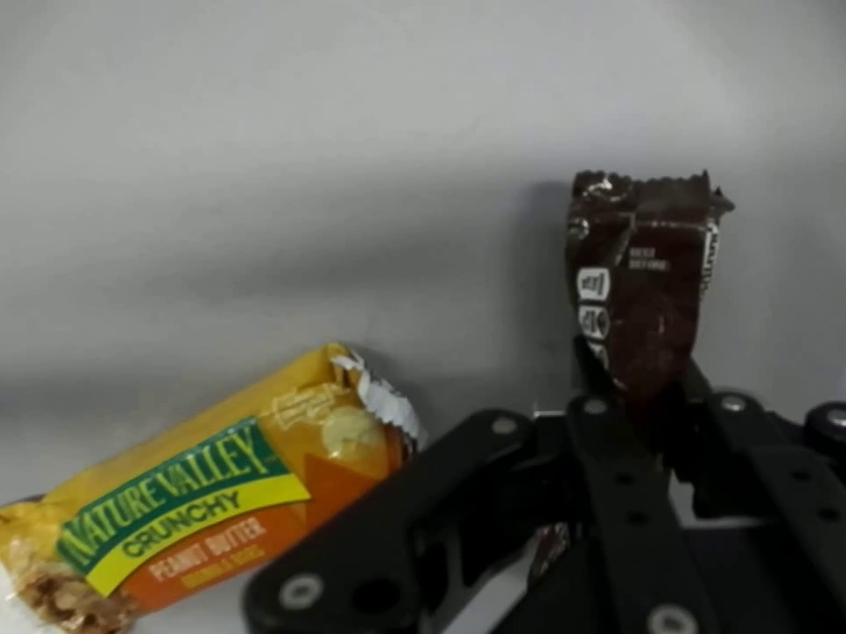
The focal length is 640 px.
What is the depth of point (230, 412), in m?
0.158
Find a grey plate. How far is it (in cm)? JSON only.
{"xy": [207, 177], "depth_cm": 15.5}
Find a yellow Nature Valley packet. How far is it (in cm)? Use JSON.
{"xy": [198, 493], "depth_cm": 15.4}
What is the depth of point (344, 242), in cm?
16.1
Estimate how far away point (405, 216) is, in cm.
15.9
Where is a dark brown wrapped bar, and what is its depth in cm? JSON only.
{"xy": [647, 238], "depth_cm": 12.8}
